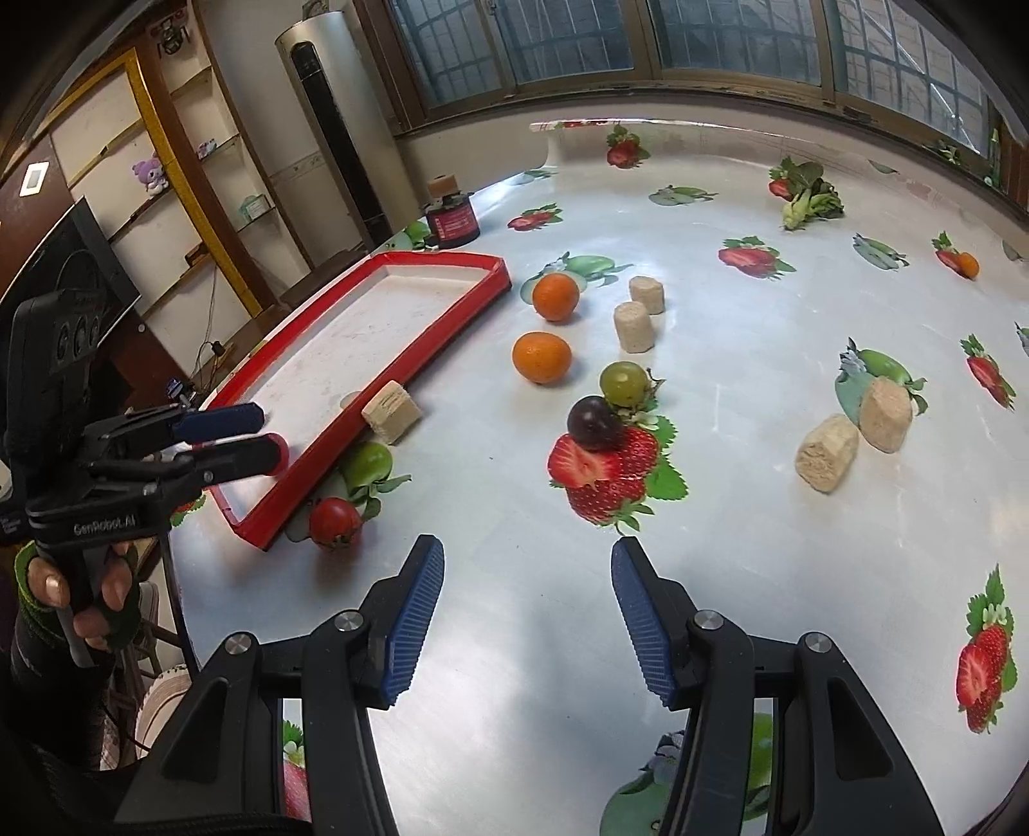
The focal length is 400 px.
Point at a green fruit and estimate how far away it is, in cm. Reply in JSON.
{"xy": [623, 381], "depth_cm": 20.9}
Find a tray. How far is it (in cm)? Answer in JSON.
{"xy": [391, 314], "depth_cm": 36.0}
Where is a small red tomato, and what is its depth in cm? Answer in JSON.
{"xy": [334, 523], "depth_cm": 19.1}
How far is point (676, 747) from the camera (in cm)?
11.4
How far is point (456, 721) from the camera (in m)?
0.141
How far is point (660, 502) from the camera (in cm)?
18.4
